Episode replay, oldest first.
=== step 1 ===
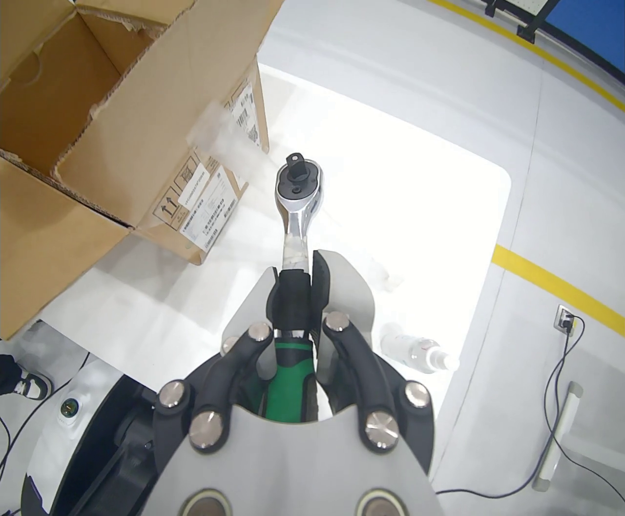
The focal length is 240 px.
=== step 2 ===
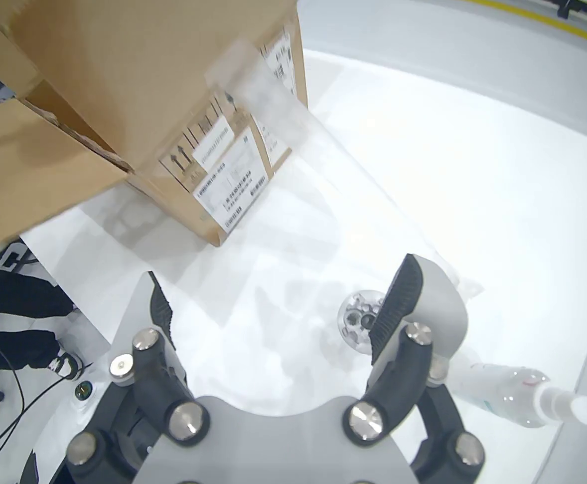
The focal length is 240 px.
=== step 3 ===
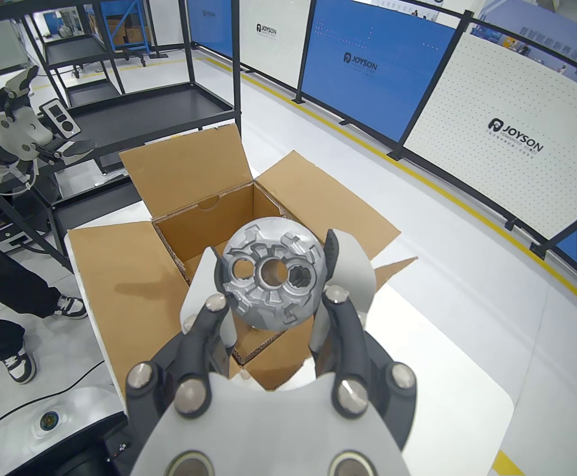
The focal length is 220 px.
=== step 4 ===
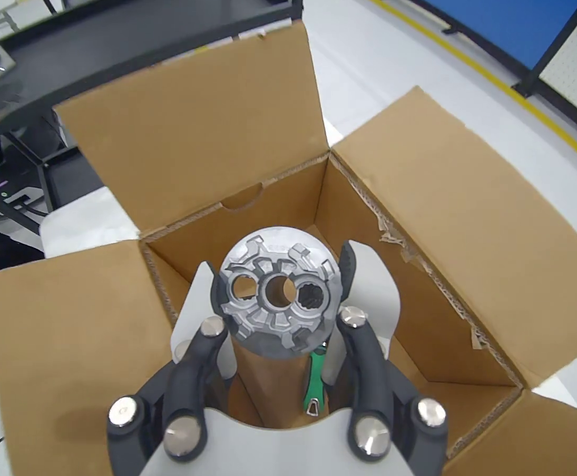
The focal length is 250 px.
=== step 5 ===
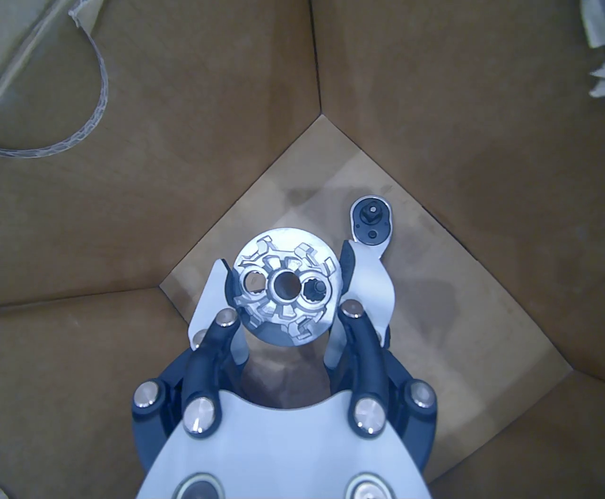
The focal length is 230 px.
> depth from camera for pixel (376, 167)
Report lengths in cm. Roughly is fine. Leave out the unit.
18
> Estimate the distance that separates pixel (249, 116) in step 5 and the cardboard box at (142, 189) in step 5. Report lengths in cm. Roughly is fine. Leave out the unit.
7
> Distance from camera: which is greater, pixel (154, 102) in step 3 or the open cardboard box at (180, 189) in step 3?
pixel (154, 102) in step 3
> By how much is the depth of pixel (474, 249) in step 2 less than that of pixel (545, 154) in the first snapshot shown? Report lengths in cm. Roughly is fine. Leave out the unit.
92
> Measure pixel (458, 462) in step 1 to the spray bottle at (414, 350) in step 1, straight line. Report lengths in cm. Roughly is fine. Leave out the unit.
101
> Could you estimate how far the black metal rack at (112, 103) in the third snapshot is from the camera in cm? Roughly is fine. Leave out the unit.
75
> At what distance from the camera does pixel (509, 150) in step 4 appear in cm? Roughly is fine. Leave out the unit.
136
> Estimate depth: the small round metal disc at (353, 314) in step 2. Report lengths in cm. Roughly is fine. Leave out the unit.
22
